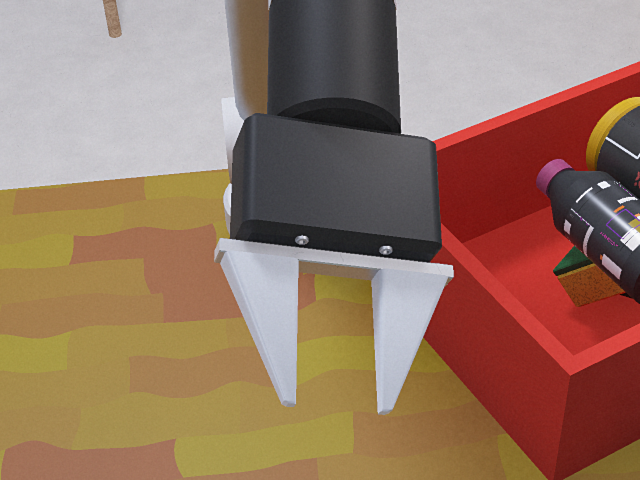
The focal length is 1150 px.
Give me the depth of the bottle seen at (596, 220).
From the viewpoint of this photo, the bottle seen at (596, 220) is 85.6 centimeters away.
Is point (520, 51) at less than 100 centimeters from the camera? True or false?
False
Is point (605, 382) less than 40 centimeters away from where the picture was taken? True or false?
False
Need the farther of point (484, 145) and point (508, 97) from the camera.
In this photo, of point (484, 145) and point (508, 97), the more distant one is point (508, 97).
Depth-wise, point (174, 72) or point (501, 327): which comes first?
Between point (174, 72) and point (501, 327), the one closer to the camera is point (501, 327).
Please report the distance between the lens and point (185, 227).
The camera is separated from point (185, 227) by 106.6 centimeters.
